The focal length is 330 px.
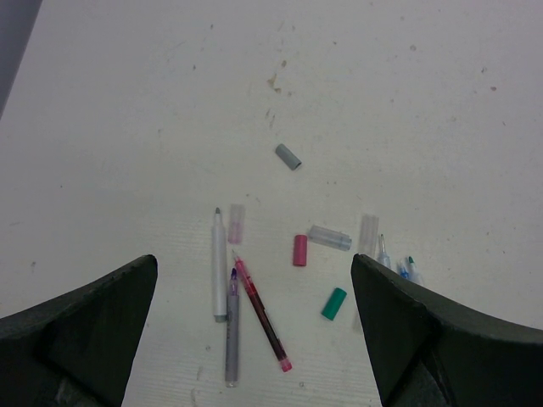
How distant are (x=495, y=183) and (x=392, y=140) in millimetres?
122

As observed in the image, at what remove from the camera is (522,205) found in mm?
355

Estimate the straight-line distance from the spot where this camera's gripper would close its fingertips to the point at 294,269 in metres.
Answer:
0.19

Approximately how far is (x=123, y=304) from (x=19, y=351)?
0.05 m

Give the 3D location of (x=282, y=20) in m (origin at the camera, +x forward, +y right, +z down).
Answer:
(0.410, 0.008, -0.231)

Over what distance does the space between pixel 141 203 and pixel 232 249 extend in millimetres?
107

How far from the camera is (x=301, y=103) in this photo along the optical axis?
379 millimetres

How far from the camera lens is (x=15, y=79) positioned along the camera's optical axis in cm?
37.6

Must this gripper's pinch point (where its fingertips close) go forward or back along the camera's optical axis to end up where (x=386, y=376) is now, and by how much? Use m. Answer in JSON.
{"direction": "back", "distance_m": 0.040}

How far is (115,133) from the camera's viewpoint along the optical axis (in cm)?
36.1

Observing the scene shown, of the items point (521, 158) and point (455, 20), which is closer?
point (521, 158)

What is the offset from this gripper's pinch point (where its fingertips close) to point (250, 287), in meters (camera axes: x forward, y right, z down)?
(0.168, -0.017, 0.053)

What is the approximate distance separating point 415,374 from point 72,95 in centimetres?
42.7

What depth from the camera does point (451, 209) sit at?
0.35 meters

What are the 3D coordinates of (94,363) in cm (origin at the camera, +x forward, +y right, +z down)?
(9.3, -5.2, 4.5)

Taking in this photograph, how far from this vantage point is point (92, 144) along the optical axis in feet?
1.17

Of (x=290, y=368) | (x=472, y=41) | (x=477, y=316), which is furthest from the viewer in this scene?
(x=472, y=41)

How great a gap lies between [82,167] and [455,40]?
1.529 feet

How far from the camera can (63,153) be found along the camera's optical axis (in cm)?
35.2

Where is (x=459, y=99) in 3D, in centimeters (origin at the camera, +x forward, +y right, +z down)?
(38.8, 21.6, -12.6)

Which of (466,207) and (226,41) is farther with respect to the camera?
(226,41)

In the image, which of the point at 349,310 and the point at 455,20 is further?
the point at 455,20

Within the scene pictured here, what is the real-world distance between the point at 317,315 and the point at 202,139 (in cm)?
22.0

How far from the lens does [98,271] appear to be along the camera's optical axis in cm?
32.1

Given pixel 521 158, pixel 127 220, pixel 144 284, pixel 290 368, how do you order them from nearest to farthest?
pixel 144 284 → pixel 290 368 → pixel 127 220 → pixel 521 158

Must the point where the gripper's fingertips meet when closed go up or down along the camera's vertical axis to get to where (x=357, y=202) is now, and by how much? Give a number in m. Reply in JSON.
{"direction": "up", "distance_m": 0.028}

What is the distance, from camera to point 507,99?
0.39 metres
